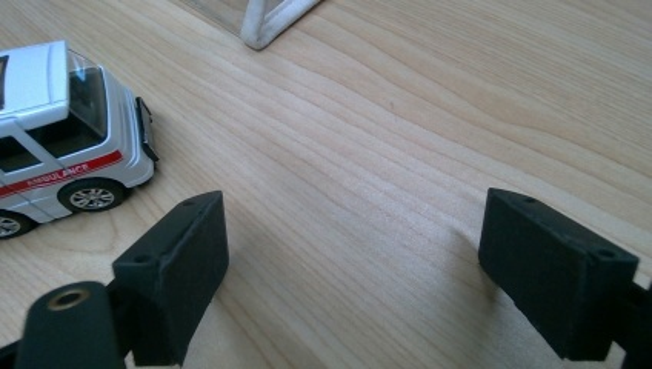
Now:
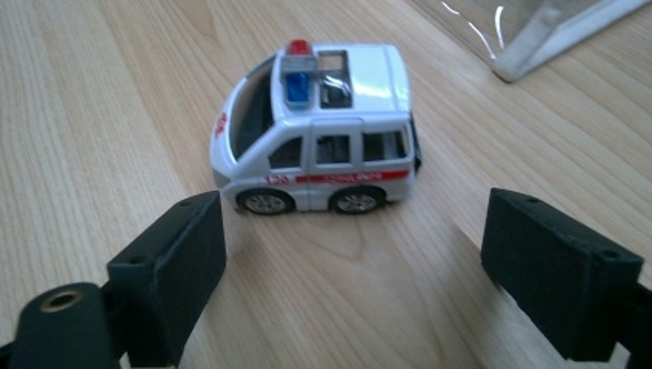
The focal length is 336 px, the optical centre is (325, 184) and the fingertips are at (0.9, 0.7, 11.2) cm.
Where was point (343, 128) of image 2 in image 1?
[1, 131]
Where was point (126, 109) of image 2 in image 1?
out of view
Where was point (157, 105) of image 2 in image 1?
out of view
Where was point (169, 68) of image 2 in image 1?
out of view
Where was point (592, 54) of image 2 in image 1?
[334, 9]
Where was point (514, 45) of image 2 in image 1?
[247, 15]
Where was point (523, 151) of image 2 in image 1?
[271, 107]
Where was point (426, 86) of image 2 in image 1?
[181, 71]
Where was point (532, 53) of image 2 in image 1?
[262, 18]
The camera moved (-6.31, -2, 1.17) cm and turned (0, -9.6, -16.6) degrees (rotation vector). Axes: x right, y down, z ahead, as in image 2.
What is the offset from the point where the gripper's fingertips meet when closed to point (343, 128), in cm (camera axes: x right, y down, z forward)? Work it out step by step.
Match in image 1: (1, 131)
Lens distortion: small
Without the rotation = (1, 131) rotated by (0, 9.6, 16.6) degrees = (118, 66)
Shift in x = 118 - 343 = -225 px
Pixels from centre = 118 - 325 = -207 px
Depth = (focal length * move right - pixels from centre * move ahead) / shift = (336 * (-6.31) - (-207) * 1.17) / (-225) = (-2120.16 - (-242.19)) / (-225) = -1877.97 / (-225) = 8.3 cm
Right of the camera = (x - centre x) * depth / focal length = (343 - 325) * 8.3 / 336 = 0.4 cm
Down from the camera = (y - centre y) * depth / focal length = (128 - 184) * 8.3 / 336 = -1.4 cm
Offset = (right, down, depth) - fingertips = (0.4, -1.4, 8.3) - (0.9, 0.7, 11.2) = (-0.5, -2.1, -2.9) cm
Between the fingers? no
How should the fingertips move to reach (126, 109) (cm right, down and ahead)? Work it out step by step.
Match in image 1: out of view, so can't triangulate
Estimated depth: about 13.3 cm
Right of the camera = (x - centre x) * depth / focal length = (126 - 325) * 13.3 / 336 = -7.9 cm
Down from the camera = (y - centre y) * depth / focal length = (109 - 184) * 13.3 / 336 = -3.0 cm
Offset = (right, down, depth) - fingertips = (-7.9, -3.0, 13.3) - (0.9, 0.7, 11.2) = (-8.8, -3.7, 2.1) cm
Between the fingers? no
